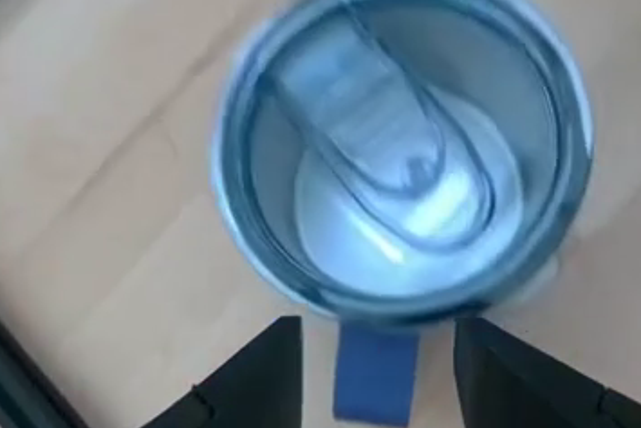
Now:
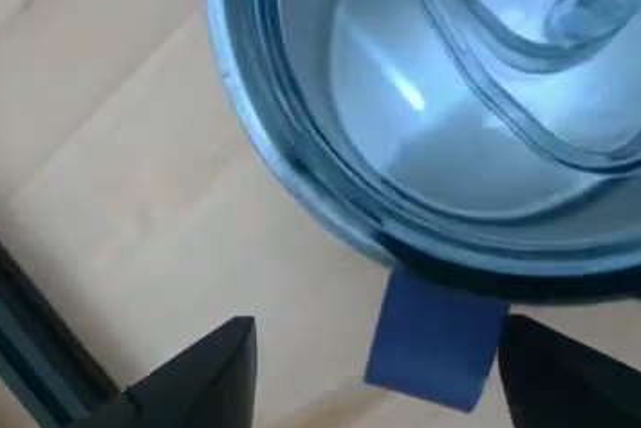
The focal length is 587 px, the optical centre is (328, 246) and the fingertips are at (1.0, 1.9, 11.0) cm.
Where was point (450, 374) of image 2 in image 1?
[388, 399]
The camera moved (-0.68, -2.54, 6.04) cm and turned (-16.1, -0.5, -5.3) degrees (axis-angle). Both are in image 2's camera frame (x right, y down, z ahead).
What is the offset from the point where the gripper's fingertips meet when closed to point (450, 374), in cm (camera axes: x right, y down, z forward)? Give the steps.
Same point in image 1: (388, 399)
Lens distortion: small
With the camera's turn undone = (388, 399) rotated by (16.1, 0.5, 5.3) degrees = (385, 236)
Disparity in y = 236 − 374 = -138 px
Pixels from centre = 236 − 246 = -10 px
Depth = (focal length × move down − pixels from centre × move ahead) ÷ disparity = (587 × (-2.54) − (-10) × 6.04) ÷ (-138) = (-1490.98 − (-60.4)) ÷ (-138) = -1430.58 ÷ (-138) = 10.4 cm
Right of the camera = (x − centre x) × depth ÷ focal length = (450 − 328) × 10.4 ÷ 587 = 2.2 cm
Down from the camera = (y − centre y) × depth ÷ focal length = (374 − 246) × 10.4 ÷ 587 = 2.3 cm
Offset = (right, down, depth) − fingertips = (2.2, 2.3, 10.4) − (1.0, 1.9, 11.0) = (1.2, 0.4, -0.6) cm
Would closing now pinch that exact spot? yes
